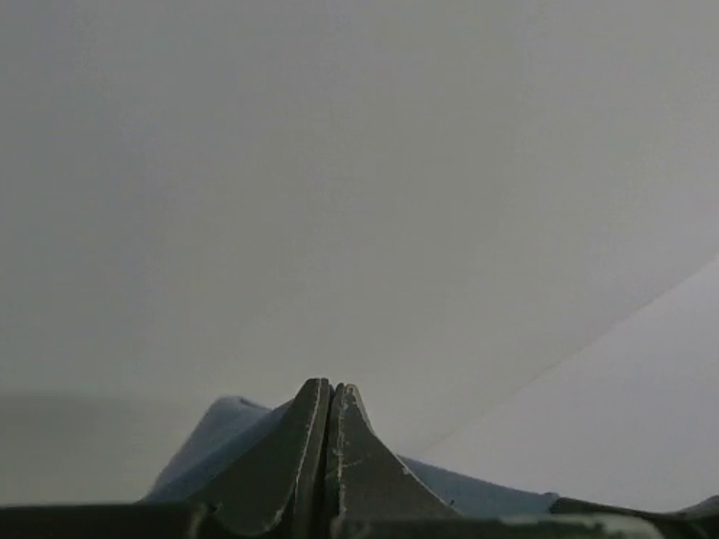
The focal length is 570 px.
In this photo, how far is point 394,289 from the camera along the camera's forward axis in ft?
1.519

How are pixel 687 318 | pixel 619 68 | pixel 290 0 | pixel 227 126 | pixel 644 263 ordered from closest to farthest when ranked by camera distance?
pixel 290 0 → pixel 227 126 → pixel 619 68 → pixel 644 263 → pixel 687 318

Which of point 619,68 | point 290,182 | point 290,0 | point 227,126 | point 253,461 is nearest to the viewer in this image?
point 253,461

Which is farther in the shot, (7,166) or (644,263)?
(644,263)

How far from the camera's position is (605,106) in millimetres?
400

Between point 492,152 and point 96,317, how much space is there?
0.277 meters

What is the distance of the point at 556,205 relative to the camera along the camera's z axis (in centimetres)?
47.5

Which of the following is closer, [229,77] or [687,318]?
[229,77]

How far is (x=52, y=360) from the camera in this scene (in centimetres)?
35.3

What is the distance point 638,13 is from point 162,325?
35.6 centimetres

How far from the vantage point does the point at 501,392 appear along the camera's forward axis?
0.875 meters

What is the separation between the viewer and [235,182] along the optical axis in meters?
0.309

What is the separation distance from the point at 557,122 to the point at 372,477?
14.28 inches

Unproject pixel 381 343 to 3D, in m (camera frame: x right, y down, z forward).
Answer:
(0.020, 0.070, 0.528)

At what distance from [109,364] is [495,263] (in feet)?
1.066

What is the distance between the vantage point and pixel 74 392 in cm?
38.6

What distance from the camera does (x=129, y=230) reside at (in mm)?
303

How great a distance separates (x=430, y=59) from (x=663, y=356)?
2.275 feet

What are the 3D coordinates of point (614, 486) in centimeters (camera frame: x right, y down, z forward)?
(37.3, 31.8, 80.4)

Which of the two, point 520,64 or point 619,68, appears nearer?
point 520,64

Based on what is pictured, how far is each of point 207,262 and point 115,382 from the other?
5.04 inches

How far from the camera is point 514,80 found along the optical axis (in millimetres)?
341

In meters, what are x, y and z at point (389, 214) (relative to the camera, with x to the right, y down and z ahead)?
(0.021, -0.037, 0.387)
